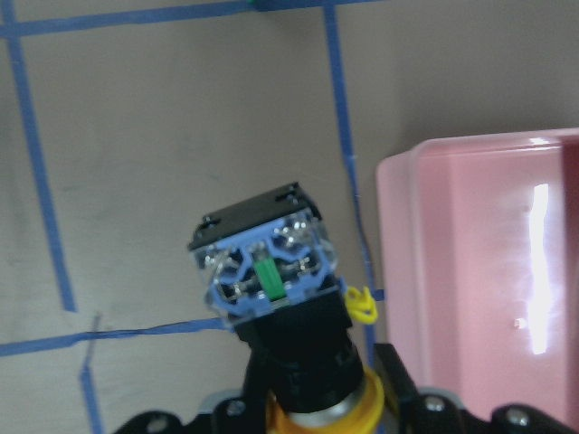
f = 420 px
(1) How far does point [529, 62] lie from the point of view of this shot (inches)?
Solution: 13.3 in, roughly.
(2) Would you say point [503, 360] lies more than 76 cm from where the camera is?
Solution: No
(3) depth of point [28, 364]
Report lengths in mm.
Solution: The depth is 335 mm.
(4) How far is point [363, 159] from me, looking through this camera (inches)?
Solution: Approximately 13.2 in.
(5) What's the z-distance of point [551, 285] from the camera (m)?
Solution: Somewhere near 0.361 m.
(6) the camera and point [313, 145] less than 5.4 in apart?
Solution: No
